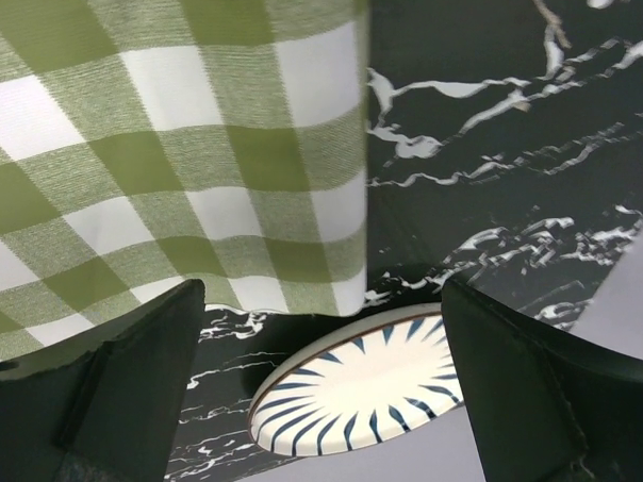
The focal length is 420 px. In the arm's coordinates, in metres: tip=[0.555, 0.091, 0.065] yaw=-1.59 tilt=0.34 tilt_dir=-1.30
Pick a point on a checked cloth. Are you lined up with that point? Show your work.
Checked cloth: at (174, 115)
Spot straight below the gripper: (306, 250)
Gap right in the picture ≈ -0.035 m
Gap up in the picture ≈ 0.052 m
Picture right, in the arm's axes = (cos(yaw), sin(yaw)) = (cos(-1.59), sin(-1.59)) = (-0.019, -1.000)
Picture up, in the arm's axes = (-sin(yaw), cos(yaw)) = (1.000, -0.019)
Move = gap right · picture right + gap up · picture up = -0.035 · (-0.019, -1.000) + 0.052 · (1.000, -0.019) = (0.053, 0.034) m
New position = tip + move = (0.555, 0.091) + (0.053, 0.034) = (0.608, 0.125) m
Length of the move = √(0.053² + 0.034²) = 0.063 m
Lined up (within 0.02 m)? 0.063 ≥ 0.02, so no
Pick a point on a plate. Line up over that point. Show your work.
Plate: at (375, 380)
Spot straight below the gripper: (306, 250)
Gap right in the picture ≈ 0.055 m
Gap up in the picture ≈ -0.189 m
Picture right, in the arm's axes = (cos(yaw), sin(yaw)) = (cos(-1.59), sin(-1.59)) = (-0.019, -1.000)
Picture up, in the arm's axes = (-sin(yaw), cos(yaw)) = (1.000, -0.019)
Move = gap right · picture right + gap up · picture up = 0.055 · (-0.019, -1.000) + (-0.189) · (1.000, -0.019) = (-0.190, -0.051) m
New position = tip + move = (0.555, 0.091) + (-0.190, -0.051) = (0.365, 0.040) m
Length of the move = √((-0.190)² + (-0.051)²) = 0.197 m
Already lined up (within 0.02 m)? 0.197 ≥ 0.02, so no
